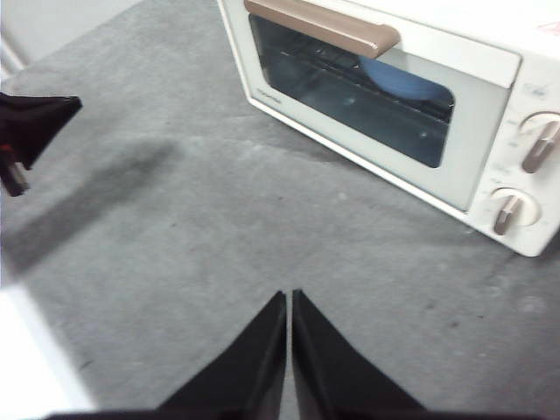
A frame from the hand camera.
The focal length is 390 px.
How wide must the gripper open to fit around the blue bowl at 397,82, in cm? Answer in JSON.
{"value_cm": 2.2}
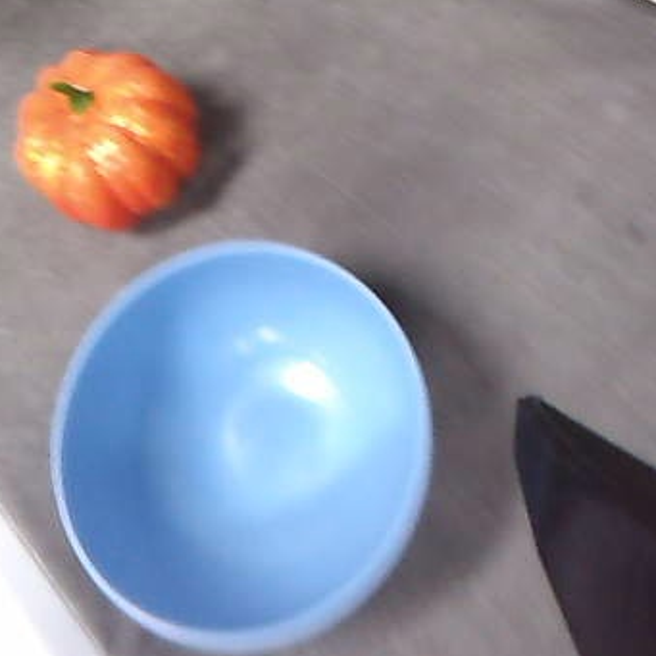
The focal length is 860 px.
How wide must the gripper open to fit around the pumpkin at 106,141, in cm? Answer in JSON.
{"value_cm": 8.5}
